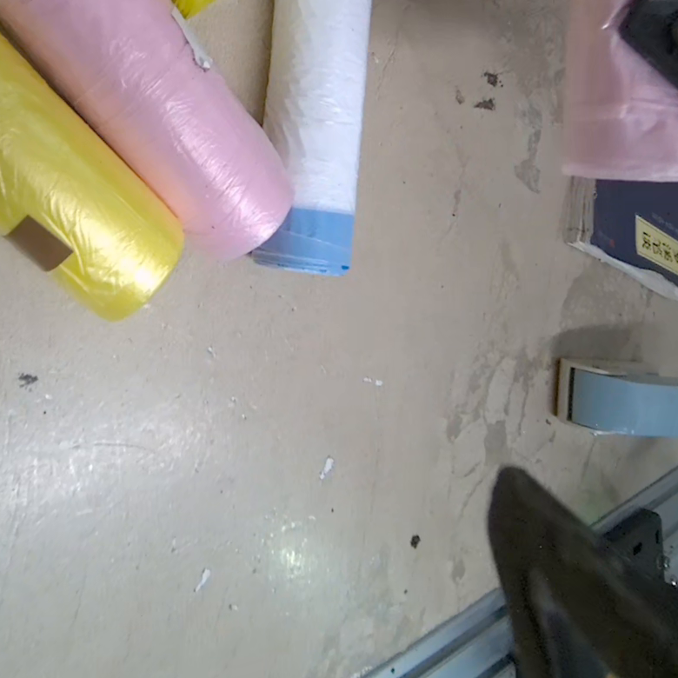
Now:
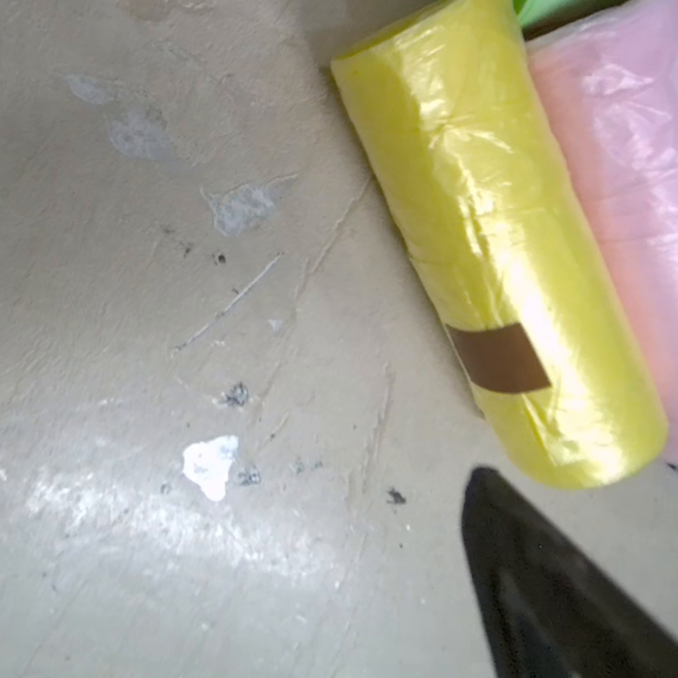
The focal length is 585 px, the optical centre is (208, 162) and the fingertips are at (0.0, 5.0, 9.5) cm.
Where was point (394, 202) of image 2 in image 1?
out of view
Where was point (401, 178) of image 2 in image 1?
out of view
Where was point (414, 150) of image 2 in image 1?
out of view
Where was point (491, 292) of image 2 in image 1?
[2, 198]
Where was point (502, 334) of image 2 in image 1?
[24, 227]
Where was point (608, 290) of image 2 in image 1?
[108, 159]
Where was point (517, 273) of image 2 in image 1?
[16, 176]
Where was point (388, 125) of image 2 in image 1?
out of view
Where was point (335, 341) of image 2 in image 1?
out of view
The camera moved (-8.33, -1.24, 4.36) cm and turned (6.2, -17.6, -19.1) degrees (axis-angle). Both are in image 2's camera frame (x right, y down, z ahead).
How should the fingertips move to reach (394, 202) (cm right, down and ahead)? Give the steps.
Match in image 1: out of view, so can't triangulate
Depth by eye ≈ 16.2 cm
Right of the camera = (x − centre x) × depth / focal length = (394 − 208) × 16.2 / 585 = 5.2 cm
Down from the camera = (y − centre y) × depth / focal length = (202 − 162) × 16.2 / 585 = 1.1 cm
From the fingertips = (right, down, depth) − fingertips = (5.2, 1.1, 16.2) − (0.0, 5.0, 9.5) = (5.2, -3.9, 6.7) cm
Between the fingers? no
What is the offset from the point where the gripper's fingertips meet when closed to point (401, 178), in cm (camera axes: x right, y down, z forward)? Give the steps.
Match in image 1: out of view, so can't triangulate
Depth by eye ≈ 15.6 cm
Right of the camera = (x − centre x) × depth / focal length = (401 − 208) × 15.6 / 585 = 5.1 cm
Down from the camera = (y − centre y) × depth / focal length = (178 − 162) × 15.6 / 585 = 0.4 cm
From the fingertips = (right, down, depth) − fingertips = (5.1, 0.4, 15.6) − (0.0, 5.0, 9.5) = (5.1, -4.6, 6.1) cm
Between the fingers? no
